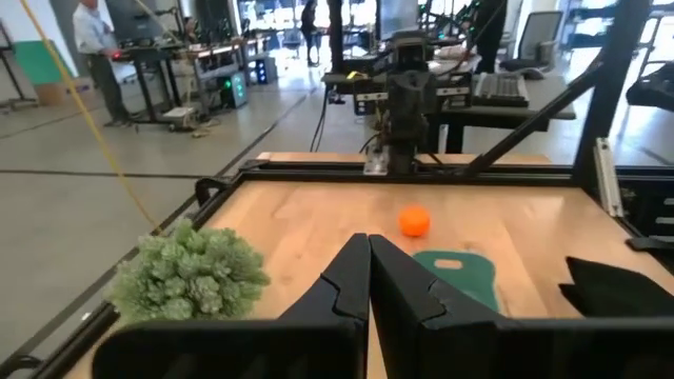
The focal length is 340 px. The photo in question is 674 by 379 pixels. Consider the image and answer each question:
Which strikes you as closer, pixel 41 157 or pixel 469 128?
pixel 469 128

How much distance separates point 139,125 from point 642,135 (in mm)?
5174

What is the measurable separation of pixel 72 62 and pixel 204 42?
2249 mm

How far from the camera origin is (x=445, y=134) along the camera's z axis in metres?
1.074

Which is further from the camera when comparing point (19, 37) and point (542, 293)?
point (19, 37)

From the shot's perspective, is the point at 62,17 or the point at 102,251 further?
the point at 62,17

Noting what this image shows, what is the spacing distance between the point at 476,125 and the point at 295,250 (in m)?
0.729

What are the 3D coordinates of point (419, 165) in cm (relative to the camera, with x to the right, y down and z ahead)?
(17.6, -6.0, 75.3)

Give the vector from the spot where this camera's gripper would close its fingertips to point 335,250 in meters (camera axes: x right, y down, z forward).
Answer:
(-0.017, 0.070, 0.424)

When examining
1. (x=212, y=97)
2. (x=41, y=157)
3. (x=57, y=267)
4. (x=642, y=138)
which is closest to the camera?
(x=57, y=267)

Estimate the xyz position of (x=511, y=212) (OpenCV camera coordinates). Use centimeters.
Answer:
(30.5, 3.4, 60.4)

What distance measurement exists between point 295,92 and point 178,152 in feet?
7.869

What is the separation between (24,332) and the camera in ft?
4.778

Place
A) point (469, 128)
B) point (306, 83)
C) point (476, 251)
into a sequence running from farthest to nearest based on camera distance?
point (306, 83) → point (469, 128) → point (476, 251)

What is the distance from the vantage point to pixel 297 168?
78.6 cm

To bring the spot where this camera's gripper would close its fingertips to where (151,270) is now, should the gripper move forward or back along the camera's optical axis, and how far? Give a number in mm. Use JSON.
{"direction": "forward", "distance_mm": 206}

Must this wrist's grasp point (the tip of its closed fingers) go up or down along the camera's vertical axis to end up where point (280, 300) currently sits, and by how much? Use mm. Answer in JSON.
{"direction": "down", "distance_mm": 121}

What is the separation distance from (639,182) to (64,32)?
6.272 meters

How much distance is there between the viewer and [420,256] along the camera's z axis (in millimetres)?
480

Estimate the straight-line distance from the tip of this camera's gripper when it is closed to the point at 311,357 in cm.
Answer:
7.4

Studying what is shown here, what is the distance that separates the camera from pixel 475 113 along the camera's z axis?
0.980 meters

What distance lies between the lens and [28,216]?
2.339 meters

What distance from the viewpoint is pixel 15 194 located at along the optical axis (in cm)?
265.2

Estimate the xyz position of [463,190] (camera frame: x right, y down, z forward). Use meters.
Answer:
(0.250, -0.006, 0.685)

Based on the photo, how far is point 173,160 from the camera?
121.84 inches

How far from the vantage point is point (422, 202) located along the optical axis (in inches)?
25.50

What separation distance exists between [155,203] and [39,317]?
1.030 meters
